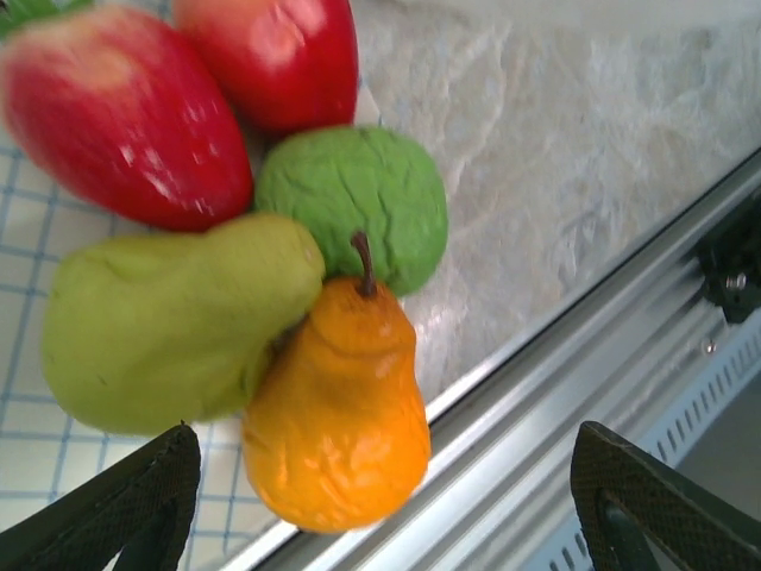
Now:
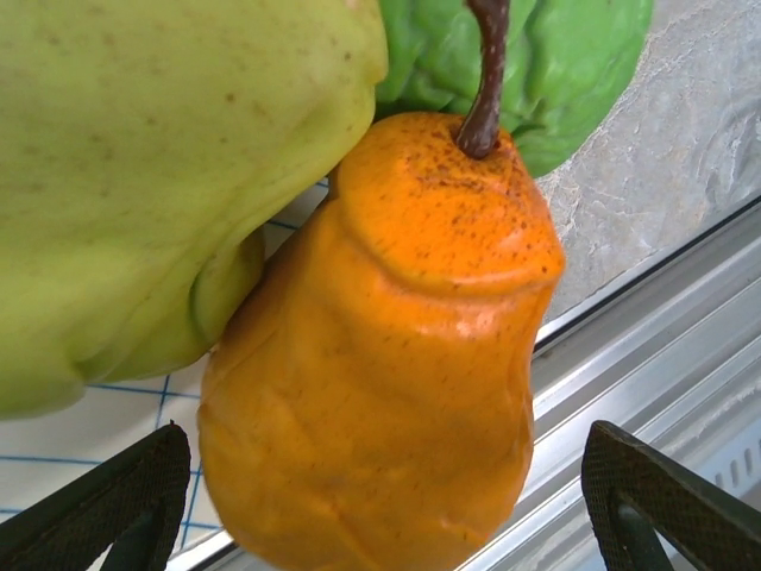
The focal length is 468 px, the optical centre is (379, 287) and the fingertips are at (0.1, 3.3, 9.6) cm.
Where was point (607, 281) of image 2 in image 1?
[498, 345]
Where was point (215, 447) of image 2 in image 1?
[255, 456]
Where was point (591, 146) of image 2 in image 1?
[470, 259]
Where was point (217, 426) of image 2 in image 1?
[255, 443]
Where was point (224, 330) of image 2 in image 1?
[256, 391]
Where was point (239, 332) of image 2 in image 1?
[264, 391]
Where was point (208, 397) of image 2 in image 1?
[248, 429]
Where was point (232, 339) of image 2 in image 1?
[260, 396]
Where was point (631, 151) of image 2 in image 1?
[499, 258]
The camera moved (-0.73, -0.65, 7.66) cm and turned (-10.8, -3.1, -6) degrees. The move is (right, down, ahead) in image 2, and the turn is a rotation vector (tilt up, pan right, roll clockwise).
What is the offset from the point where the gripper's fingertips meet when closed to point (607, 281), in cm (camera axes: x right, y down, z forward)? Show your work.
Match in image 1: (498, 345)
Lens distortion: small
Corrected for the turn = (498, 345) rotated by (10.8, 3.1, 6) degrees = (522, 270)
Disparity in x = 522 − 607 = -85 px
Pixels from centre = 522 − 379 = 143 px
Depth = (focal length × move right − pixels from centre × move ahead) ÷ disparity = (468 × (-0.73) − 143 × 7.66) ÷ (-85) = (-341.64 − 1095.38) ÷ (-85) = -1437.02 ÷ (-85) = 16.9 cm
Right of the camera = (x − centre x) × depth ÷ focal length = (607 − 379) × 16.9 ÷ 468 = 8.2 cm
Down from the camera = (y − centre y) × depth ÷ focal length = (281 − 287) × 16.9 ÷ 468 = -0.2 cm
From the fingertips = (right, down, depth) − fingertips = (8.2, -0.2, 16.9) − (0.1, 3.3, 9.6) = (8.1, -3.5, 7.3) cm
Is that point where the fingertips would close? no
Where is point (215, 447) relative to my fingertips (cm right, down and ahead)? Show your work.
Match in image 1: (255, 456)
Lens distortion: small
Corrected for the turn = (255, 456) rotated by (10.8, 3.1, 6) degrees = (275, 349)
Disparity in y = 349 − 447 = -98 px
Pixels from centre = 349 − 287 = 62 px
Depth = (focal length × move down − pixels from centre × move ahead) ÷ disparity = (468 × (-0.65) − 62 × 7.66) ÷ (-98) = (-304.2 − 474.92) ÷ (-98) = -779.12 ÷ (-98) = 8.0 cm
Right of the camera = (x − centre x) × depth ÷ focal length = (215 − 379) × 8.0 ÷ 468 = -2.8 cm
Down from the camera = (y − centre y) × depth ÷ focal length = (447 − 287) × 8.0 ÷ 468 = 2.7 cm
From the fingertips = (right, down, depth) − fingertips = (-2.8, 2.7, 8.0) − (0.1, 3.3, 9.6) = (-2.9, -0.6, -1.6) cm
Is that point where the fingertips would close? maybe
